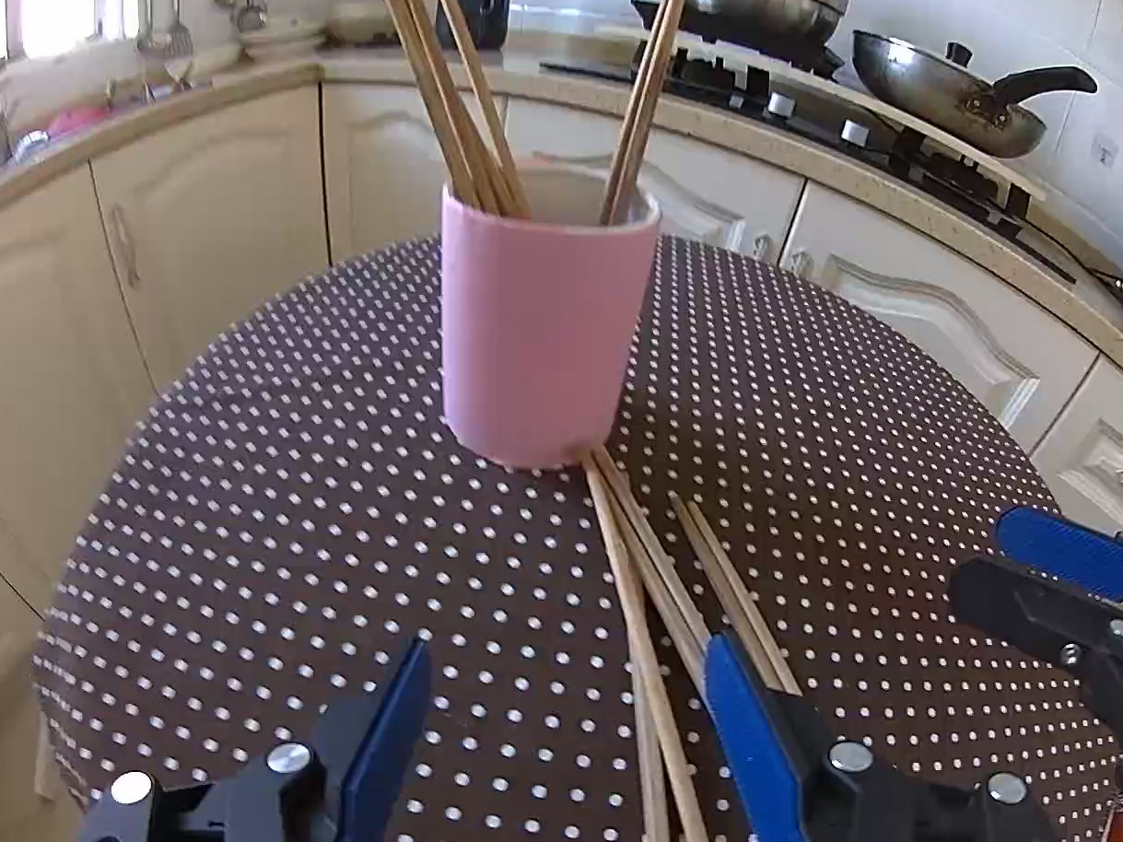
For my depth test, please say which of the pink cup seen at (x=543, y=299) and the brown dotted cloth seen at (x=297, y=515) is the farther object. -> The brown dotted cloth lies farther out.
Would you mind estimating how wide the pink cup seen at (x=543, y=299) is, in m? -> 0.073 m, roughly.
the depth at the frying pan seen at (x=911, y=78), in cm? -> It's about 46.6 cm away.
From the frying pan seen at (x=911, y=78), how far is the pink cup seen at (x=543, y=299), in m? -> I'd say 0.711 m.
